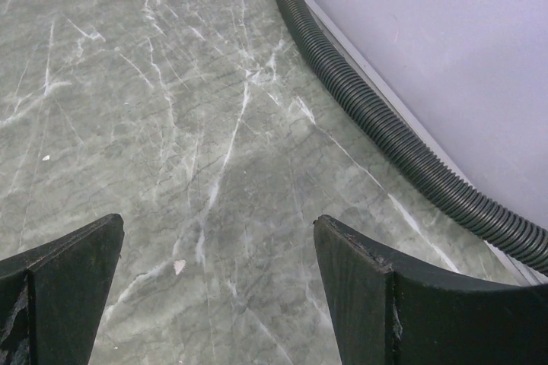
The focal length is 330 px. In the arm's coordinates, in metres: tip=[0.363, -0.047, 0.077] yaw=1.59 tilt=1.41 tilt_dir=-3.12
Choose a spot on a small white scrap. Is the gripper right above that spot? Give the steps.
Small white scrap: at (179, 264)
Spot straight below the gripper: (224, 268)
Gap right in the picture: about -0.028 m
Gap up in the picture: about 0.003 m
Picture right, in the arm's axes = (cos(yaw), sin(yaw)) = (cos(1.59), sin(1.59)) = (-0.019, 1.000)
Picture up, in the arm's axes = (-sin(yaw), cos(yaw)) = (-1.000, -0.019)
Move = gap right * picture right + gap up * picture up = -0.028 * (-0.019, 1.000) + 0.003 * (-1.000, -0.019) = (-0.002, -0.028) m
Target = tip + move = (0.363, -0.047) + (-0.002, -0.028) = (0.361, -0.075) m
Distance to move = sqrt((-0.002)^2 + (-0.028)^2) = 0.028 m
Lined up (within 0.02 m)? 0.028 >= 0.02, so no
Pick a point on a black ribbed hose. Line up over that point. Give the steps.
Black ribbed hose: at (482, 216)
Spot straight below the gripper: (224, 268)
Gap right in the picture: about 0.168 m
Gap up in the picture: about 0.029 m
Picture right, in the arm's axes = (cos(yaw), sin(yaw)) = (cos(1.59), sin(1.59)) = (-0.019, 1.000)
Picture up, in the arm's axes = (-sin(yaw), cos(yaw)) = (-1.000, -0.019)
Move = gap right * picture right + gap up * picture up = 0.168 * (-0.019, 1.000) + 0.029 * (-1.000, -0.019) = (-0.032, 0.167) m
Target = tip + move = (0.363, -0.047) + (-0.032, 0.167) = (0.331, 0.120) m
Distance to move = sqrt((-0.032)^2 + 0.167^2) = 0.170 m
Already lined up (within 0.02 m)? 0.170 >= 0.02, so no
